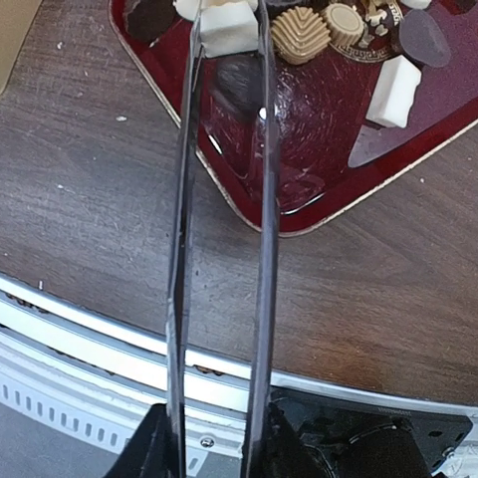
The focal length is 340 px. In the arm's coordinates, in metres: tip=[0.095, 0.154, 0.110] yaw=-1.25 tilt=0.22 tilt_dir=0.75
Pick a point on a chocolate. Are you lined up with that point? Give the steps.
Chocolate: pixel (299, 35)
Spot straight below the gripper: (229, 291)
Error right in the image ≈ 0.036 m
Error up in the image ≈ 0.137 m
Image right, in the arm's axes = (cos(yaw), sin(yaw)) = (cos(-1.25), sin(-1.25)) = (0.315, -0.949)
Image up, in the arm's axes = (-sin(yaw), cos(yaw)) = (0.949, 0.315)
Move = error right * image right + error up * image up = 0.036 * (0.315, -0.949) + 0.137 * (0.949, 0.315) = (0.141, 0.009) m
Goal = tip + move = (0.095, 0.154) + (0.141, 0.009) = (0.236, 0.163) m
Length of the move = sqrt(0.141^2 + 0.009^2) = 0.141 m
Lined up (within 0.02 m)? 0.141 >= 0.02, so no
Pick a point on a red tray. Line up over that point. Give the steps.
Red tray: pixel (324, 189)
Spot straight below the gripper: (229, 291)
Error right in the image ≈ 0.051 m
Error up in the image ≈ 0.059 m
Image right, in the arm's axes = (cos(yaw), sin(yaw)) = (cos(-1.25), sin(-1.25)) = (0.315, -0.949)
Image up, in the arm's axes = (-sin(yaw), cos(yaw)) = (0.949, 0.315)
Move = error right * image right + error up * image up = 0.051 * (0.315, -0.949) + 0.059 * (0.949, 0.315) = (0.072, -0.030) m
Goal = tip + move = (0.095, 0.154) + (0.072, -0.030) = (0.167, 0.124) m
Length of the move = sqrt(0.072^2 + (-0.030)^2) = 0.078 m
Lined up already (within 0.02 m)? 0.078 >= 0.02, so no
